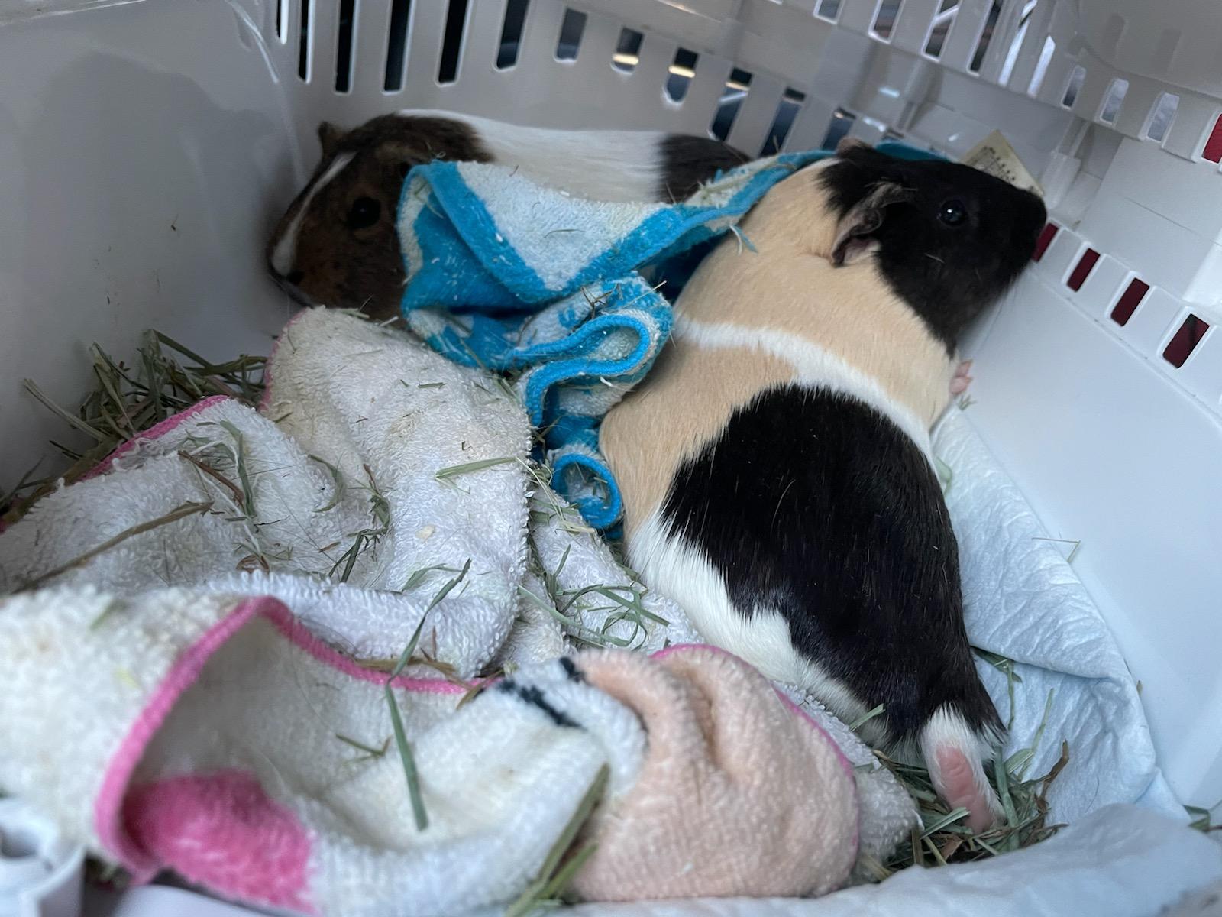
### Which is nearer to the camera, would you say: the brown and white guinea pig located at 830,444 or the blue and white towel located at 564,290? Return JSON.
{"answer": "brown and white guinea pig"}

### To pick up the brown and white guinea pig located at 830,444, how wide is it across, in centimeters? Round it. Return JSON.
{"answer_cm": 11}

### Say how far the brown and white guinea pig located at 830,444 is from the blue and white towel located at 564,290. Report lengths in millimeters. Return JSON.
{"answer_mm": 128}

